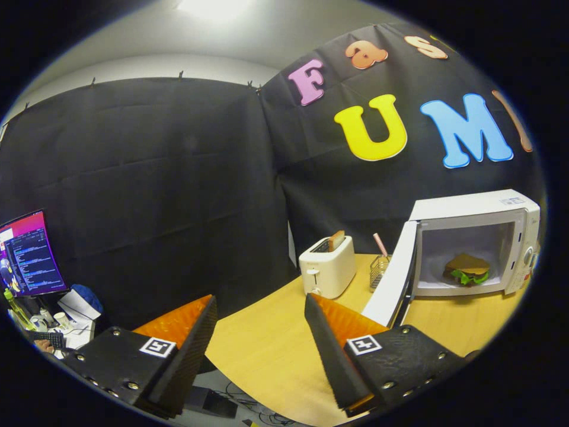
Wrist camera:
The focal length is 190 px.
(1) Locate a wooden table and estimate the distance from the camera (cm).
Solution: x=268, y=350, 33.1 centimeters
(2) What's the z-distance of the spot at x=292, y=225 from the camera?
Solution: 111.9 centimeters
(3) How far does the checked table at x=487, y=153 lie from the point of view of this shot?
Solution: The camera can't see the checked table from here.
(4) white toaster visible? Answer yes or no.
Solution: yes
